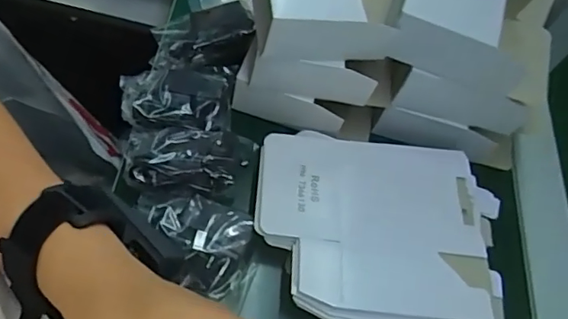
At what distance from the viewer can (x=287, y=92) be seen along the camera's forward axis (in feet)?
1.698

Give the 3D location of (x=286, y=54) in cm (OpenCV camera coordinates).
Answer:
(0.2, -9.3, 46.3)

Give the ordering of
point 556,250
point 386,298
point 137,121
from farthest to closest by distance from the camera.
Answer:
point 556,250
point 137,121
point 386,298

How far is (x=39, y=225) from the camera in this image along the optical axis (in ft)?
0.794

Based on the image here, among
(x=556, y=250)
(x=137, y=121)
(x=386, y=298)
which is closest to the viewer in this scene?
(x=386, y=298)

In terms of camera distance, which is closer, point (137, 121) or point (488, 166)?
point (137, 121)

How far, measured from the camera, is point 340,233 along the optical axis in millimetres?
477

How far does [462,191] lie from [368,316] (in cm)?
14.9

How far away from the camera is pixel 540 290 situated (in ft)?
1.892

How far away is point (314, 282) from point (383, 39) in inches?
8.36

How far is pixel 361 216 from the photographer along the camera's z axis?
1.598ft

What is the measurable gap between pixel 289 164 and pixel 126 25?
14.57 inches

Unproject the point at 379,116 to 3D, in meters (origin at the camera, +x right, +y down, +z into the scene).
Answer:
(0.096, -0.045, 0.554)

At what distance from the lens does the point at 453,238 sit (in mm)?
484

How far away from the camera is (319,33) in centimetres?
44.4

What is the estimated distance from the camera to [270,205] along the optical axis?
48.1 cm

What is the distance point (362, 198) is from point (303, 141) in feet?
0.262

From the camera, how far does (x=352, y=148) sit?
1.730 feet

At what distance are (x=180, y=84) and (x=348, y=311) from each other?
10.54 inches

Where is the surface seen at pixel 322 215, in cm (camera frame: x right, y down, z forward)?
(3.3, 4.9, 48.4)

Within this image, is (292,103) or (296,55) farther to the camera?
(292,103)

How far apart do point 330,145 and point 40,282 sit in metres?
0.335

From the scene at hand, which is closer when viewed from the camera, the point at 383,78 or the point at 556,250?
the point at 383,78
